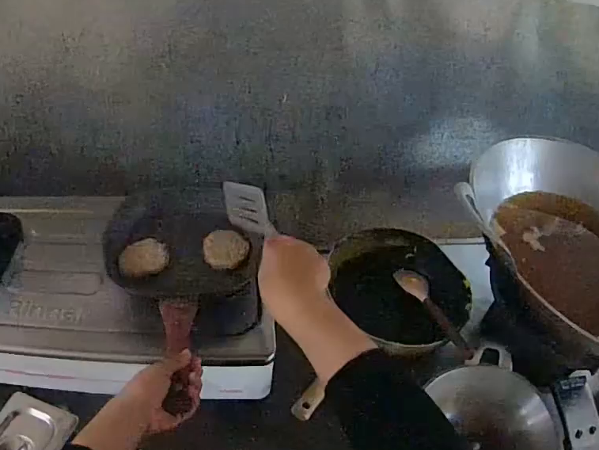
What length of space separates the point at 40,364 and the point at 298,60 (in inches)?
28.65

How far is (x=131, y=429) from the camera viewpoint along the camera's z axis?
1.441 ft

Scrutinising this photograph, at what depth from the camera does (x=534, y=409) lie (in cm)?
69.0

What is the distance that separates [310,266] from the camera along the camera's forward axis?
52.8 centimetres

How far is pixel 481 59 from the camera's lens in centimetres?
96.3

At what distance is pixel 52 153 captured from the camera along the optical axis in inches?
37.35

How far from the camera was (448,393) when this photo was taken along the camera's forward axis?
0.714m

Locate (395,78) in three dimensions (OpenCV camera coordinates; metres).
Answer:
(0.212, -0.293, 0.970)

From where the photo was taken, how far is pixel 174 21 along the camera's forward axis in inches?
33.21

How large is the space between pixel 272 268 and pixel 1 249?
0.533 meters

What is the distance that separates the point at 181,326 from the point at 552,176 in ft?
2.642

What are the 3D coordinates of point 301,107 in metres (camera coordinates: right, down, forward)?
(0.008, -0.237, 0.984)

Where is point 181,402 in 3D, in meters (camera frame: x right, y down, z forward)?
(-0.120, 0.197, 0.501)

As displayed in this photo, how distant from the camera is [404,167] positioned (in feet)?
3.666

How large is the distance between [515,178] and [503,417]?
436mm

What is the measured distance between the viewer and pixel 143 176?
102.6 centimetres
